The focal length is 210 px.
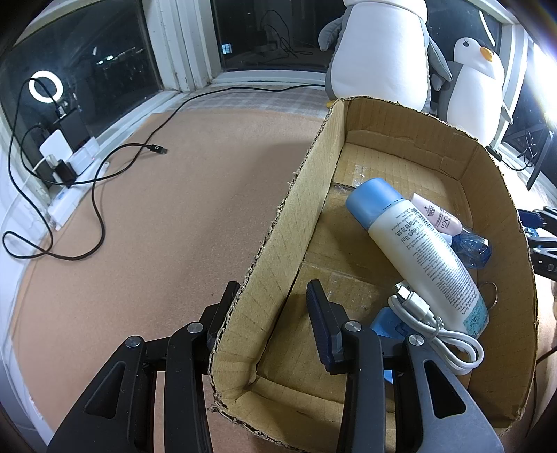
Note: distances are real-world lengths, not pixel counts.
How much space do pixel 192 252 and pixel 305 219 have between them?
0.092m

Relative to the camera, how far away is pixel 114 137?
0.297 m

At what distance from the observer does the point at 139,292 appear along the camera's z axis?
142 mm

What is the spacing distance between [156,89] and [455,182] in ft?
1.998

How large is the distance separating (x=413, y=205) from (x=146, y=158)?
12.49 inches

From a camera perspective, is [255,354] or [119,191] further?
[119,191]

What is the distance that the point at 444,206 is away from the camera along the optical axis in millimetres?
158

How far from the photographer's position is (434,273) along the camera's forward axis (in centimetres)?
10.3

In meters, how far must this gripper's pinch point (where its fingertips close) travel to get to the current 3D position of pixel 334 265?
0.043

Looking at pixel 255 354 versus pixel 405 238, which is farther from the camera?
pixel 405 238

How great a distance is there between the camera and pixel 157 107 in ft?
1.205

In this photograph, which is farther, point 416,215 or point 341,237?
point 341,237

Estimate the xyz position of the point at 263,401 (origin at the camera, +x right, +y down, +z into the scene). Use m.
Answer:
(-0.006, 0.088, 0.086)

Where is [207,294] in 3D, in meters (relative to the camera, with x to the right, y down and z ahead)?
(-0.047, 0.044, 0.140)

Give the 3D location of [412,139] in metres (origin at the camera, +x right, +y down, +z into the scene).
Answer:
(0.152, -0.102, 0.185)

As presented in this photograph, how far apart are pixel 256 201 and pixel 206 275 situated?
0.250ft

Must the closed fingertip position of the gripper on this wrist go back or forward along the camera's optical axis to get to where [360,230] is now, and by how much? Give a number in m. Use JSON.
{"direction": "forward", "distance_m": 0.024}

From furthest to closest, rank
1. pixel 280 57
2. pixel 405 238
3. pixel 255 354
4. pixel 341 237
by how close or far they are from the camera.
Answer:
pixel 280 57 > pixel 341 237 > pixel 405 238 > pixel 255 354

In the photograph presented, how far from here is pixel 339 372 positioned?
0.066 metres

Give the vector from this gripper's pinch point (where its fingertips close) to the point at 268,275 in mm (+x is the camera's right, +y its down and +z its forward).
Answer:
(-2, -15, -37)

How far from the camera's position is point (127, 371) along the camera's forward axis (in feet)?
0.155

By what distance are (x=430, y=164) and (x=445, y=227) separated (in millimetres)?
105

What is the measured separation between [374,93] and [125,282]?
0.371 meters

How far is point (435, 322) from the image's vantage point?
88 mm

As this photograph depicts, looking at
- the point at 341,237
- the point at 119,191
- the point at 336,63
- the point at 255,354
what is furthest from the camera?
the point at 336,63

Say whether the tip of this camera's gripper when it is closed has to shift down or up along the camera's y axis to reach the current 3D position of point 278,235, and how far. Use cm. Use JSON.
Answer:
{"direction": "up", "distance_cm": 3.3}

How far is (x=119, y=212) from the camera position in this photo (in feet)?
0.637
